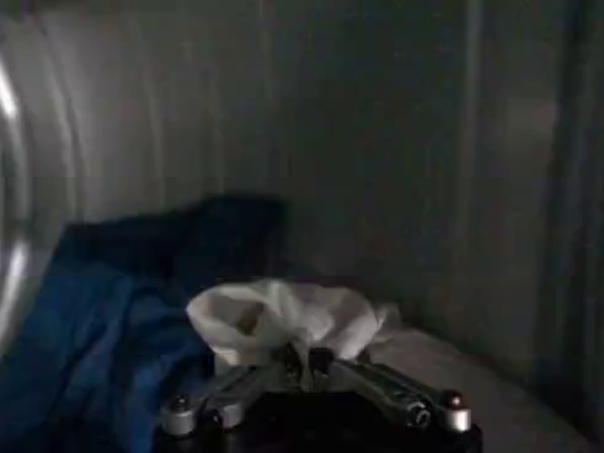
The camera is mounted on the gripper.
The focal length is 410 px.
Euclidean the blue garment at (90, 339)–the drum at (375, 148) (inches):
11.5
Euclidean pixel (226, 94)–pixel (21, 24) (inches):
8.9
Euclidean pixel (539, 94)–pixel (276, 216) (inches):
7.2
